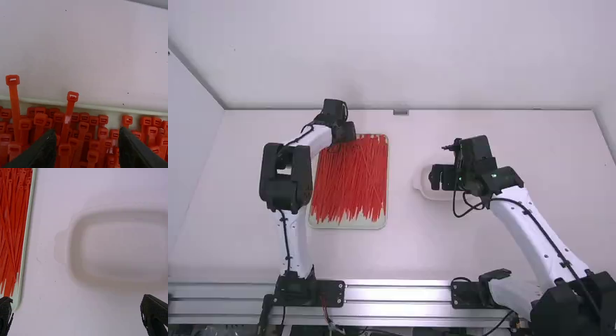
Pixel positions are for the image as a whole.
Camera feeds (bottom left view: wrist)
**teleop check: sideways distance from claw to the shallow white dish @ (x=124, y=248)?
(A) 3 inches to the right
(B) 3 inches to the left**
(A)

**Going 12 inches along the direction the fingers point: short of the shallow white dish @ (x=124, y=248) still?
(A) Yes
(B) No**
(B)

